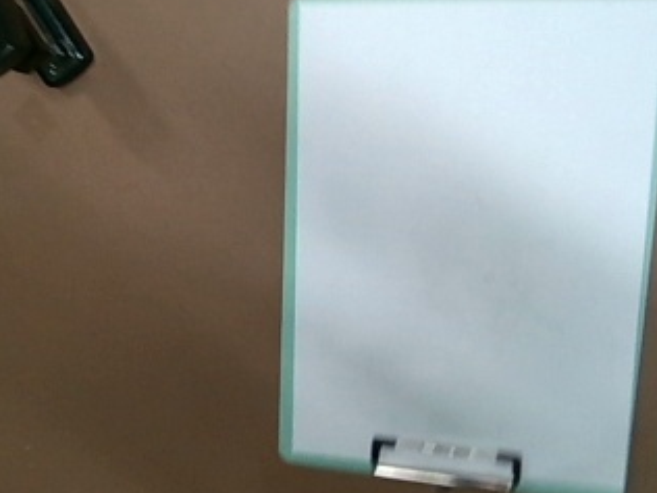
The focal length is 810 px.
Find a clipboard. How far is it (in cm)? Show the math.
Position in the image: (477, 130)
Edges: (286, 240), (652, 249)
Apparent size = sqrt((652 - 286)^2 + (249 - 240)^2) = 366 px
True size: about 22.1 cm
Distance = focal length * true size / apparent size = 810 * 22.1 / 366 = 48.9 cm
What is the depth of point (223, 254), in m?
0.544
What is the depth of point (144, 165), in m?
0.549
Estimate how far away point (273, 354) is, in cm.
54.5
